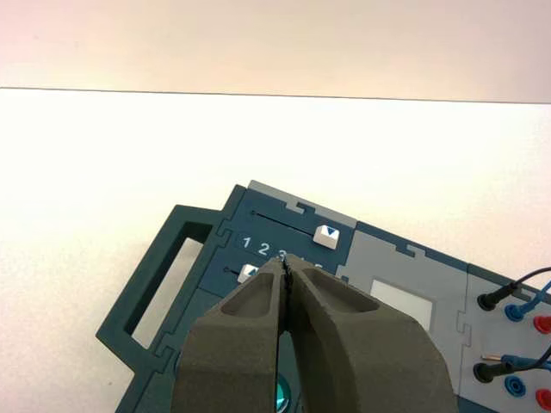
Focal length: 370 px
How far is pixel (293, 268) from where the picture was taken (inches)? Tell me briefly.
Measured from the camera, pixel (293, 268) is 4.9 in away.
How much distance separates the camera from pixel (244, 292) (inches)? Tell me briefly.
In camera coordinates, pixel (244, 292) has a depth of 4.0 in.
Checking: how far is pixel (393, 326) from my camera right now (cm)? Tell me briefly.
From the viewpoint of this photo, pixel (393, 326) is 8.2 cm away.
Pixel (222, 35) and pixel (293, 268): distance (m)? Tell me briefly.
The vector from pixel (222, 35) to pixel (293, 268) has a length of 0.382 m.
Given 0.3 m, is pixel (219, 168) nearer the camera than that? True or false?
false
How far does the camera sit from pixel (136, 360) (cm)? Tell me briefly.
Seen from the camera, pixel (136, 360) lies at a depth of 24.1 cm.
